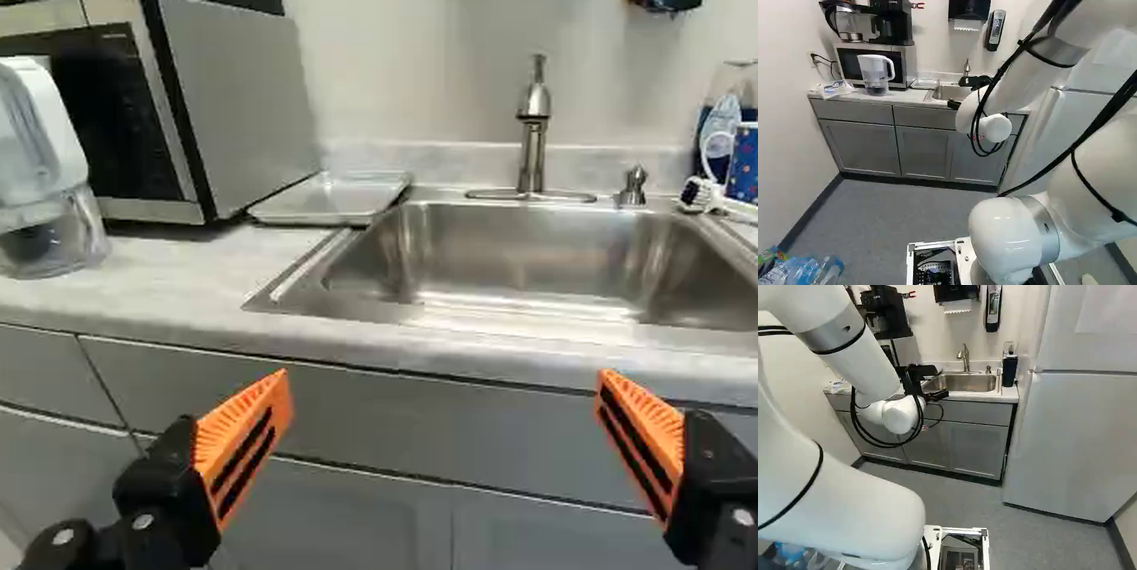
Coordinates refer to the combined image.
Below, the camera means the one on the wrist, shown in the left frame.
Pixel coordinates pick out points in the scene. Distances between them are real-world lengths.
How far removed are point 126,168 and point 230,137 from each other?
0.494ft

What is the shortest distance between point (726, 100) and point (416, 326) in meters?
0.706

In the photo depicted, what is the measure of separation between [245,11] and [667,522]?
2.673 ft

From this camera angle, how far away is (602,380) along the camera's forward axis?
16.3 centimetres

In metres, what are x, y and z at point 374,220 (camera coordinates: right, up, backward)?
(-0.004, 0.106, -0.663)

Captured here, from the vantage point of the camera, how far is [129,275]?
0.563 m

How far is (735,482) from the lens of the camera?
0.091 m

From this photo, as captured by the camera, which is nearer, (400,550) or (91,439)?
(400,550)

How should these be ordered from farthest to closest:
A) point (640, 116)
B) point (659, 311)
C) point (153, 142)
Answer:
point (640, 116), point (659, 311), point (153, 142)

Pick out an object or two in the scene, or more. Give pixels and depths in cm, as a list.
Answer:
- faucet (534, 131): 68.7 cm
- microwave (215, 100): 62.2 cm
- shallow tray (331, 197): 79.8 cm
- stainless-steel sink (588, 331): 34.8 cm

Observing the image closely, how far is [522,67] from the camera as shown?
29.48 inches

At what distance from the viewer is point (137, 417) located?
0.562 metres

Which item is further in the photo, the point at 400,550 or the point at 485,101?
the point at 485,101

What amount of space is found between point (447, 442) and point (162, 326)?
0.335 metres

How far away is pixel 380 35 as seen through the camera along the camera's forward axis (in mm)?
810

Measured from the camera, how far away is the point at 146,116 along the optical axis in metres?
0.579

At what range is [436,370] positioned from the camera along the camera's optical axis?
1.219 feet

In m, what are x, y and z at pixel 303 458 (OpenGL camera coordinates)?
(-0.093, -0.219, -0.504)
